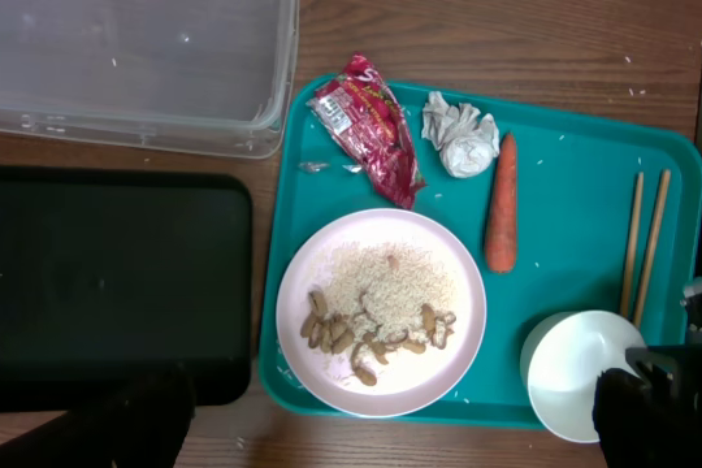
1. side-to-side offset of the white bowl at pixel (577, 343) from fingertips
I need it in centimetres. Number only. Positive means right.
+17.3
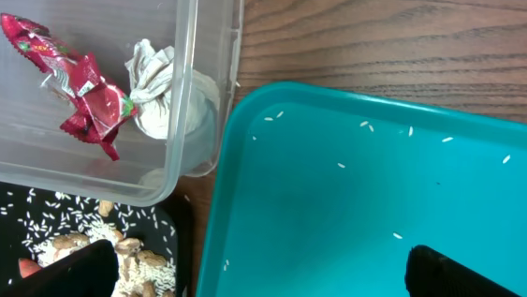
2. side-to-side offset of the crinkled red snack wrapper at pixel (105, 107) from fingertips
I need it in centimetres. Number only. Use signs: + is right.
-10.8
